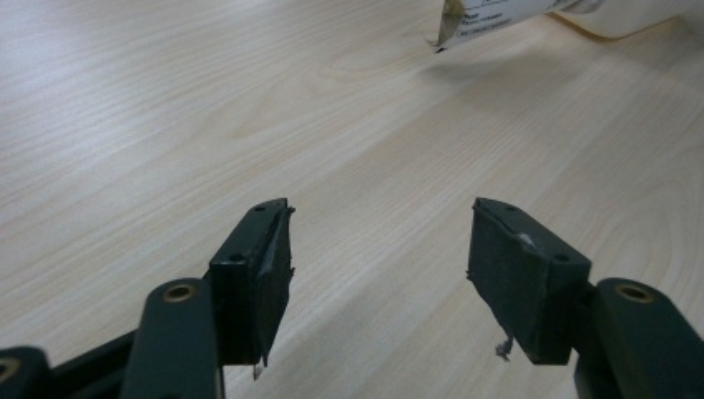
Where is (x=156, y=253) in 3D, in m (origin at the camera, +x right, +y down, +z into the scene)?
(-0.081, 0.022, 0.149)

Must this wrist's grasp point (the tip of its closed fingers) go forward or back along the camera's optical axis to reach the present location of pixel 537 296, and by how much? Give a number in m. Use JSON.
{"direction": "back", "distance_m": 0.041}

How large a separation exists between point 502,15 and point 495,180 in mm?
109

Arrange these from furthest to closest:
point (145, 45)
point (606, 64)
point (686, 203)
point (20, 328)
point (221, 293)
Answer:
point (606, 64) → point (145, 45) → point (686, 203) → point (20, 328) → point (221, 293)

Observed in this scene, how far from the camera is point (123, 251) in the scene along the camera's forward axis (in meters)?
0.148

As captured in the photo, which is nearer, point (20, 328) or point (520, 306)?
point (520, 306)

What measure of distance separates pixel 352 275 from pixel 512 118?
14.8 cm

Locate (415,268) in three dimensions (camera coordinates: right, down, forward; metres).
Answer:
(0.027, 0.029, 0.154)

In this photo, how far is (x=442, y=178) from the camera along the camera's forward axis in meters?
0.187

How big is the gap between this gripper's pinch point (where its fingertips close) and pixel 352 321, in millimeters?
47

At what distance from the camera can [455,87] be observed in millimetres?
239

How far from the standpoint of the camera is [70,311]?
13.2 centimetres

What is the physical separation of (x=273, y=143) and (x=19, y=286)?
0.120 meters

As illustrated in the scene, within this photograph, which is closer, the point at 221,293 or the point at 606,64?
the point at 221,293

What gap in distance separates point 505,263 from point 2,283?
178 mm

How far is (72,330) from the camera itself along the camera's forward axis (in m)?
0.128

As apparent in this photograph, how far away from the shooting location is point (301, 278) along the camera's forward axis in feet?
0.482

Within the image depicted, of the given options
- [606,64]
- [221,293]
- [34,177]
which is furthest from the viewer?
[606,64]

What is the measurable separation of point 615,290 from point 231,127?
0.606 feet

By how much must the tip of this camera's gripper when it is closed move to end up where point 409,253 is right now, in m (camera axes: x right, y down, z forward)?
(0.015, 0.016, 0.045)

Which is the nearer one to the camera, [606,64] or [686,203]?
[686,203]

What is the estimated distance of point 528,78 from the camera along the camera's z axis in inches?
9.94

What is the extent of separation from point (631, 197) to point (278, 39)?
0.241m

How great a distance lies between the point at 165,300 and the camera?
0.066m

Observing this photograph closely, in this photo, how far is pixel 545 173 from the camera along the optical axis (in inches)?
7.70

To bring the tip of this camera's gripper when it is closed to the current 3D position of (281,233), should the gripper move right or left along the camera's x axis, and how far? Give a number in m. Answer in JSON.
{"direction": "left", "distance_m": 0.027}

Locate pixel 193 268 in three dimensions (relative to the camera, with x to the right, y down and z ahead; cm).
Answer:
(-6.5, 2.8, 14.6)
